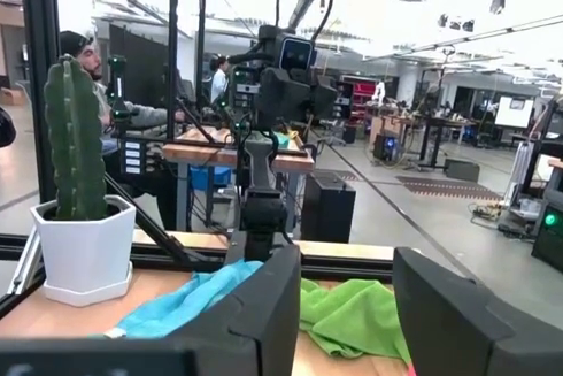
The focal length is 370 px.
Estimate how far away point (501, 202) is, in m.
4.553
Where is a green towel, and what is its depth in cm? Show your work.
Position in the image: (349, 322)
Opposite edges: (354, 357), (357, 280)
Span in the image = √((357 - 354)² + (357 - 280)²) = 77 px
True span ≈ 10.9 cm
Distance = focal length · true span / span in the image = 370 · 10.9 / 77 = 52.4 cm
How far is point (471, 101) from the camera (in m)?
5.515
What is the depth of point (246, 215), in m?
0.685
